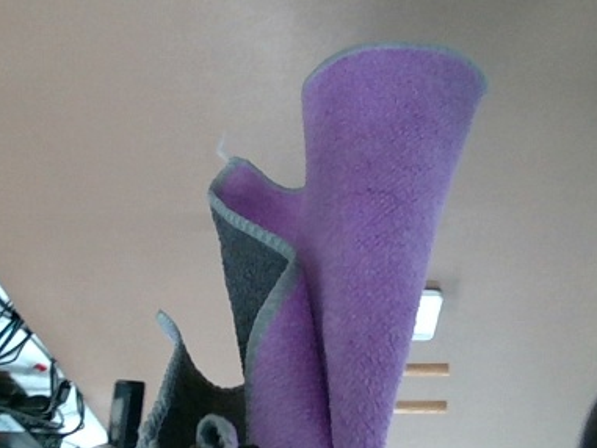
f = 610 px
how far between the spot at (311,221) and the spot at (11,351)
Give it in centimetres. Don't use digits.
Seventy-nine centimetres.

Less than 25 centimetres from the camera: is that where the spot at (25,155) is? Answer yes or no.
No.

In this picture, how far from the camera is the spot at (311,221)? Give it in centimetres. Don't use digits.
Nineteen centimetres.

Can you tell if the spot at (372,152) is more than 40 centimetres away from the camera? Answer yes or no.
No.

